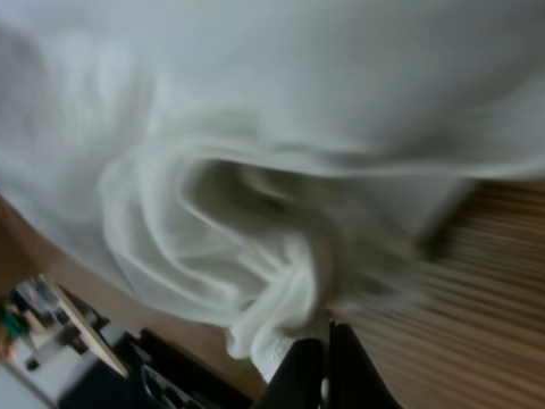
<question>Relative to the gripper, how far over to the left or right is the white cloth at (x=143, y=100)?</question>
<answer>left 6.5 cm</answer>
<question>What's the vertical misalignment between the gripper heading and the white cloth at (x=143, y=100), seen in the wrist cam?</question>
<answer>up 5.0 cm</answer>
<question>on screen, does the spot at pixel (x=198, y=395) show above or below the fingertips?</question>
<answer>below</answer>
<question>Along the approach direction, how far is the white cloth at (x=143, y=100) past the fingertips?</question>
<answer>approx. 6.1 cm</answer>
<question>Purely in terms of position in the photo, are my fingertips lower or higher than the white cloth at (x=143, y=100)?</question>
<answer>lower</answer>
